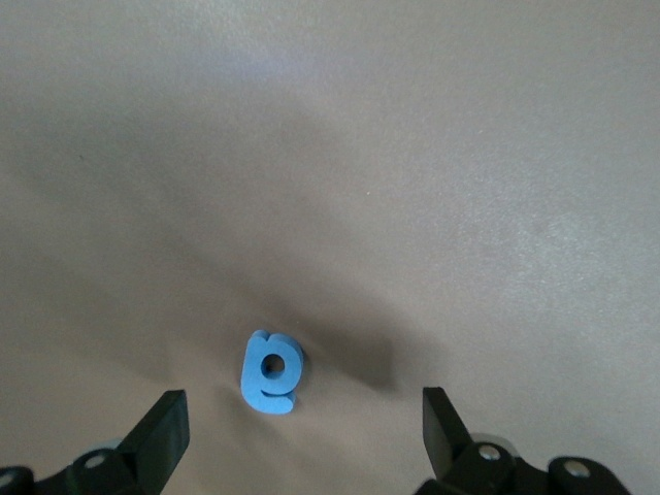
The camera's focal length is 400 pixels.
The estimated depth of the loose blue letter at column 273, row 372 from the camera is 16 centimetres.
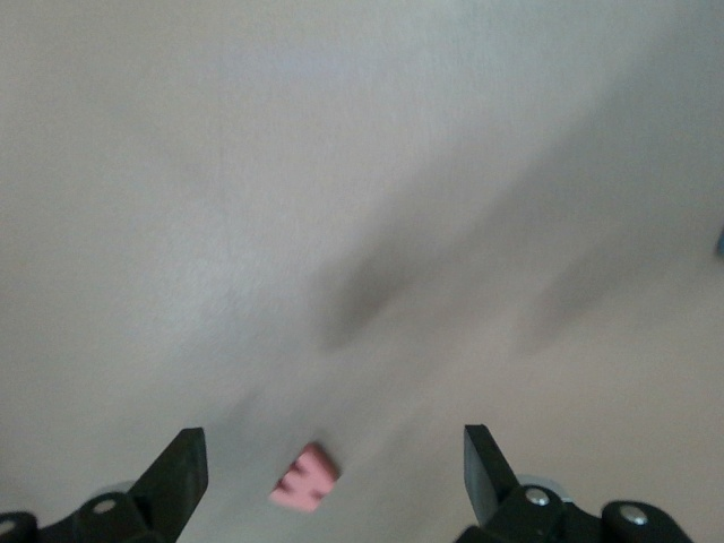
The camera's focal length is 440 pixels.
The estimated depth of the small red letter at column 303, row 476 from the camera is 22 centimetres.
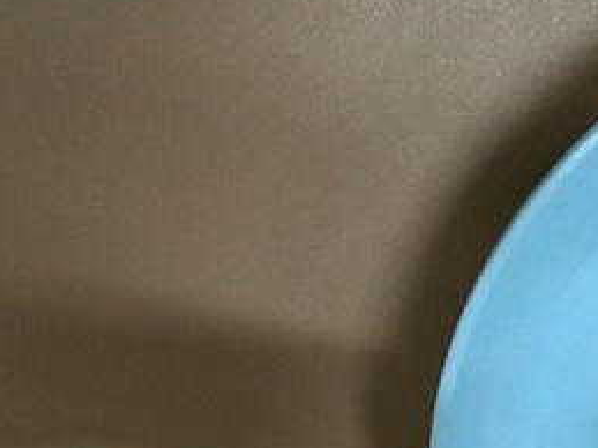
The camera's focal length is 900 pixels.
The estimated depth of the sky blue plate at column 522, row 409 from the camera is 20 centimetres.
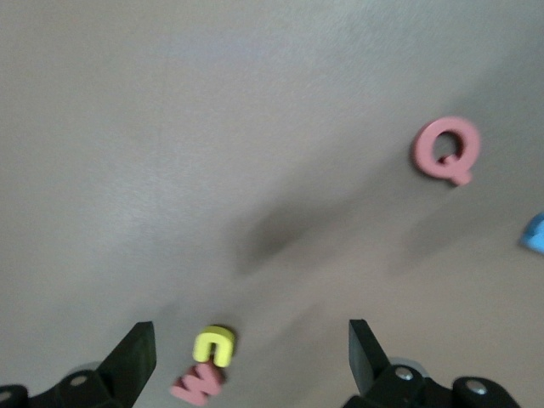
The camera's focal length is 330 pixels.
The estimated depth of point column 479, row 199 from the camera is 19 centimetres.
